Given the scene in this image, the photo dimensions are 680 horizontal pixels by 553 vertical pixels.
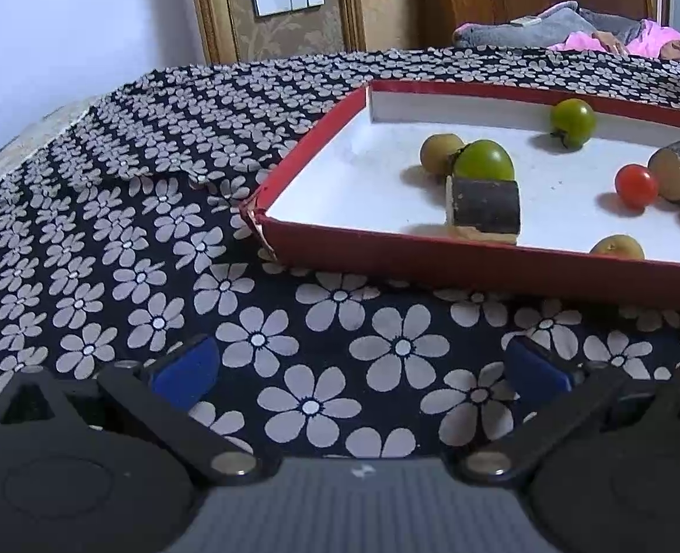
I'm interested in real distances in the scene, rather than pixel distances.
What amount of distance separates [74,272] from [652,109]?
0.430 meters

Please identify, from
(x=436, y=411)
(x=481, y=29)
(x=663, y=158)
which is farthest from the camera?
(x=481, y=29)

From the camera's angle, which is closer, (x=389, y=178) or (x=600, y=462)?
(x=600, y=462)

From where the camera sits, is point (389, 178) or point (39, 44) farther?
point (39, 44)

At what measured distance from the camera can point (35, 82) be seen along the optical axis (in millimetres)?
677

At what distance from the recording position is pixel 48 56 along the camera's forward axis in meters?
0.669

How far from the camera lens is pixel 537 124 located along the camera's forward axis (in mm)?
294

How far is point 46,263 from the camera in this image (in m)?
0.256

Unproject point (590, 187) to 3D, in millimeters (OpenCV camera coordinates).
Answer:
(157, -53, 237)

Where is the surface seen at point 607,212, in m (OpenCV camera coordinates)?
(0.154, -0.034, 0.216)

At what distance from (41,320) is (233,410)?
143 millimetres

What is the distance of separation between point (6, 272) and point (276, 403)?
0.804 feet

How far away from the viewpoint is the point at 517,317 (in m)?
0.172

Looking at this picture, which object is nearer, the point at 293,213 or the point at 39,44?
the point at 293,213

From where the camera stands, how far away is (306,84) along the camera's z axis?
0.466 metres

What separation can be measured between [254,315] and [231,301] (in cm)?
1.6

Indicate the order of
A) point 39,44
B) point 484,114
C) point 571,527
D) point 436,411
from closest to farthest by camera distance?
point 571,527, point 436,411, point 484,114, point 39,44

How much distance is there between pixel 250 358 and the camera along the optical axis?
0.178 m

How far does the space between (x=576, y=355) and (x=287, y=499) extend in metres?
0.141

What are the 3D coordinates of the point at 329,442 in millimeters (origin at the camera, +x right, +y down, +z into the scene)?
(-4, 59, 148)

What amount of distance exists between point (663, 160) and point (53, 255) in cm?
41.1

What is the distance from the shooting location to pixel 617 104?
26.3 cm

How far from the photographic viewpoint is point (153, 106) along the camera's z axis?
1.636ft
